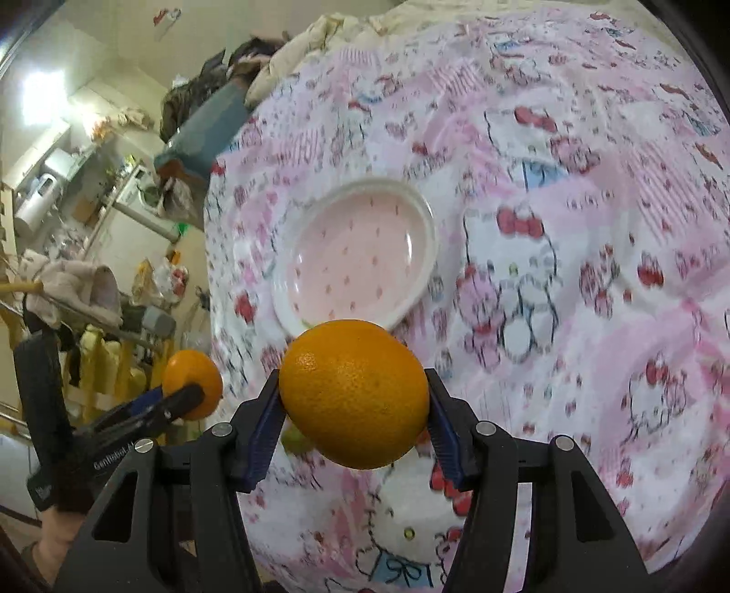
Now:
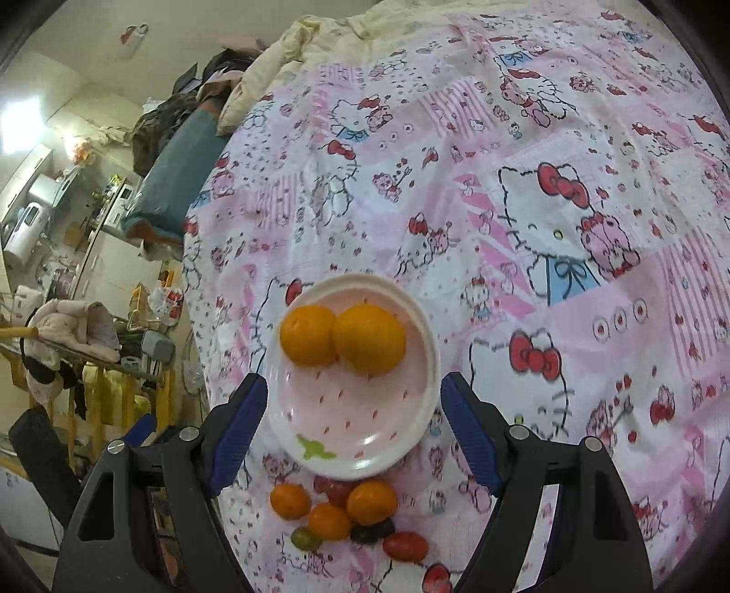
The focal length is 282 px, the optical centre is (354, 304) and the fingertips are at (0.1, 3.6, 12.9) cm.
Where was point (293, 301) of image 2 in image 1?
[307, 211]
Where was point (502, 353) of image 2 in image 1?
[490, 222]
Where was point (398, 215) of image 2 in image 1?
[404, 146]
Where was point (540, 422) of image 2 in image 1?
[533, 272]
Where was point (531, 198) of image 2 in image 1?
[509, 127]
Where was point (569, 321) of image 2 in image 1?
[546, 200]
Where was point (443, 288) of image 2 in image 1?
[440, 186]
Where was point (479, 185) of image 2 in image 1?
[469, 123]
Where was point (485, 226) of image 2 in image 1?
[472, 145]
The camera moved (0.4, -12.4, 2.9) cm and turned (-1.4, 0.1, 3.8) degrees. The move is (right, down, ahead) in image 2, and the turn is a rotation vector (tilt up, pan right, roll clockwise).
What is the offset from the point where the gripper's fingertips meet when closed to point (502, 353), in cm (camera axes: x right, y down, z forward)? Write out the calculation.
In image 1: (490, 222)
Lens distortion: too large to triangulate
Estimated depth ≈ 19.1 cm
Right of the camera ≈ 11.2 cm
Down from the camera ≈ 3.8 cm
From the fingertips = (right, down, depth) - fingertips = (11.2, 3.8, 19.1) - (0.1, 3.6, 12.9) = (11.1, 0.2, 6.2) cm
Would closing now pinch that exact spot? no
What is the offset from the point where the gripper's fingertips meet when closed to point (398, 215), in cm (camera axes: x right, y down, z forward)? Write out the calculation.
In image 1: (404, 146)
Lens distortion: too large to triangulate
Estimated depth ≈ 29.8 cm
Right of the camera ≈ 4.9 cm
Down from the camera ≈ -9.7 cm
From the fingertips = (right, down, depth) - fingertips = (4.9, -9.7, 29.8) - (0.1, 3.6, 12.9) = (4.8, -13.3, 16.9) cm
Would closing now pinch that exact spot? no
